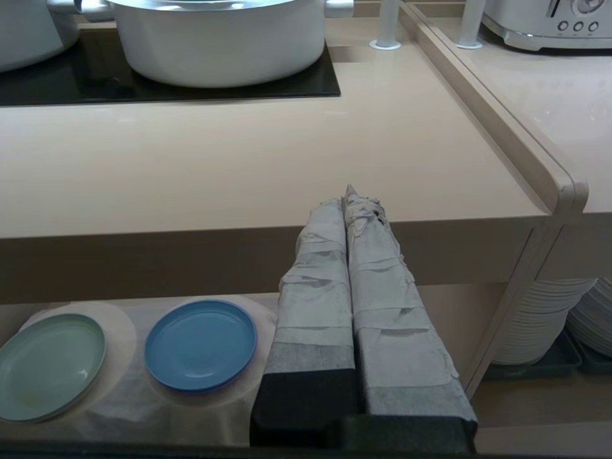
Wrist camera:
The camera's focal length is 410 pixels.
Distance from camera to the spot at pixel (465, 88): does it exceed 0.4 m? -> Yes
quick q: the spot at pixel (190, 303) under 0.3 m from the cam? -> No
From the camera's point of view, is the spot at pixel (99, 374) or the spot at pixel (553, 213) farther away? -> spot at pixel (99, 374)
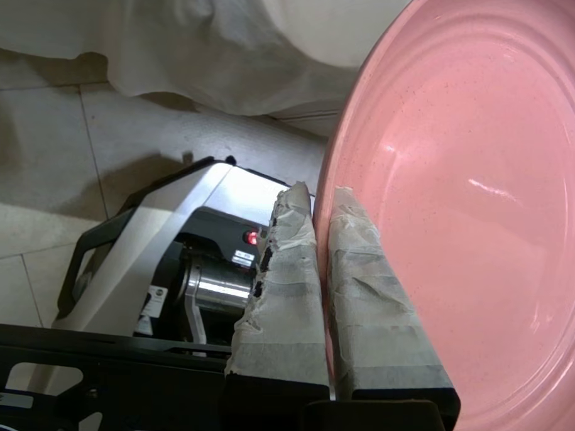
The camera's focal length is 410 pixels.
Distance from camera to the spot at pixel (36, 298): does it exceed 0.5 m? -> Yes
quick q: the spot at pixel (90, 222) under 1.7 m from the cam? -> Yes
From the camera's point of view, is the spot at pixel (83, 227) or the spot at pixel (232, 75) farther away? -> spot at pixel (83, 227)
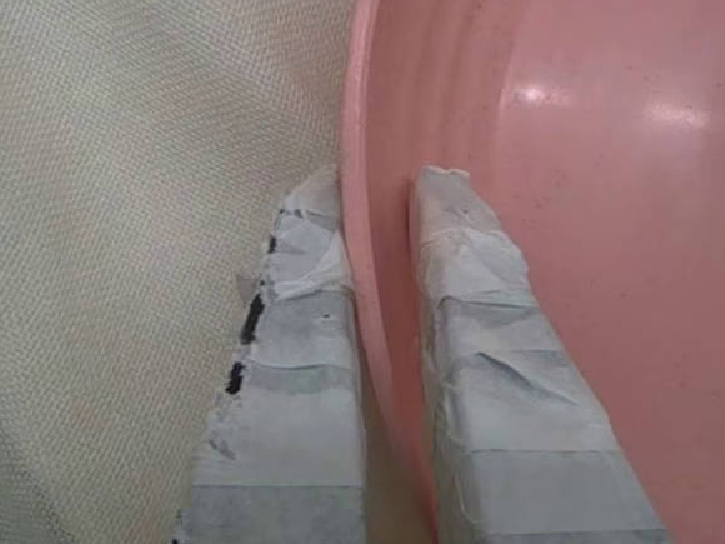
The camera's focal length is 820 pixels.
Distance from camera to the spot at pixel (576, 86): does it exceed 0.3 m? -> No
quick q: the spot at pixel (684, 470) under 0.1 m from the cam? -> No
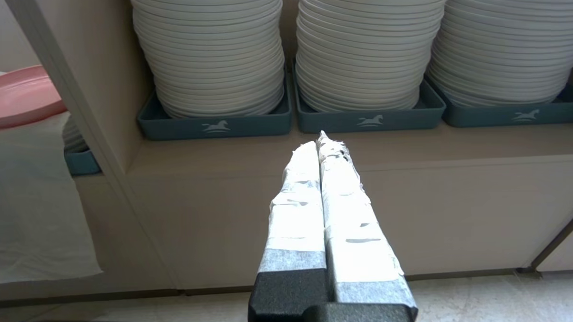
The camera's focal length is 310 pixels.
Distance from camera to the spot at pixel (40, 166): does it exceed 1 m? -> No
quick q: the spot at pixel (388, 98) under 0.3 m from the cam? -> No
